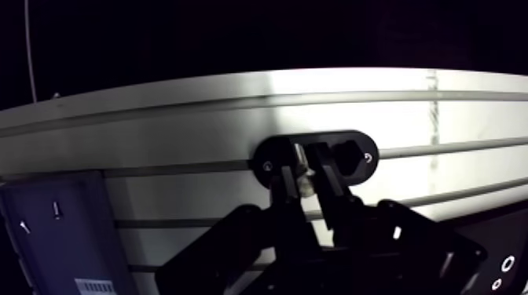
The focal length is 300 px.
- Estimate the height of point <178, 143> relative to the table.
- It's 0 mm up.
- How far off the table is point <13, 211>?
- It's 18 mm up.
